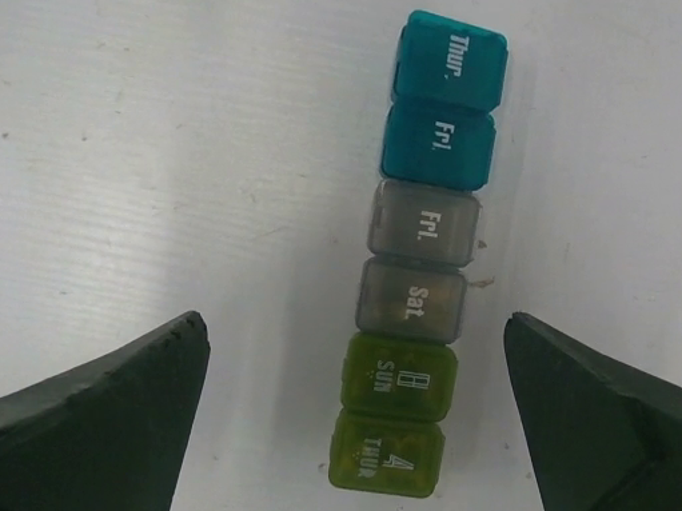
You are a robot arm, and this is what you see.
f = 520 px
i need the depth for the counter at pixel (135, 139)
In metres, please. 0.205
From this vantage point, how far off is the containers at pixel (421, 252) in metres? 0.189
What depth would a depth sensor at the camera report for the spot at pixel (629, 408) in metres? 0.080
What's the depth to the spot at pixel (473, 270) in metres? 0.212
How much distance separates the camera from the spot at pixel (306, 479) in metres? 0.213
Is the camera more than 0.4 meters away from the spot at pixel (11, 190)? Nope.
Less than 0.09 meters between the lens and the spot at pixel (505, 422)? Nope.
